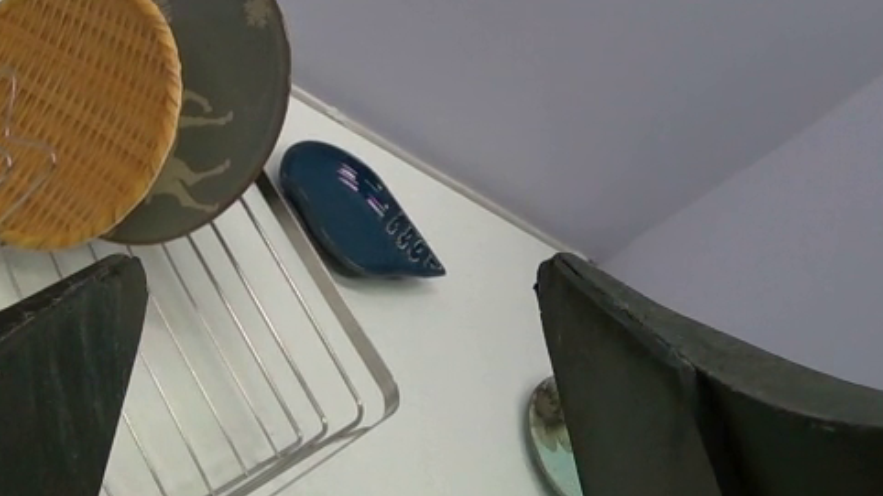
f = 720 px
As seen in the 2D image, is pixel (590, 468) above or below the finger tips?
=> Pixel (590, 468) appears below the finger tips in the 2D image.
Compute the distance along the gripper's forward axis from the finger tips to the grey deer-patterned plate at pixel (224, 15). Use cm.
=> Projected onto the approach axis, the distance from the fingertips to the grey deer-patterned plate at pixel (224, 15) comes to 31.0 centimeters.
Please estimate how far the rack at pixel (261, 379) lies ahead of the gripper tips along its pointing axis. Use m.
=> Measured along the approach axis, the fingertips are short of the rack at pixel (261, 379) by 0.148 meters.
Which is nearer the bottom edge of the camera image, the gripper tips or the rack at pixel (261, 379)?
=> The rack at pixel (261, 379) is closer to the bottom edge than the gripper tips.
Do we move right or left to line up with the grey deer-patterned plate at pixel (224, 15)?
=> To center on the grey deer-patterned plate at pixel (224, 15), the arm must translate left.
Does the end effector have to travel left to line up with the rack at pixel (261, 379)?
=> Yes
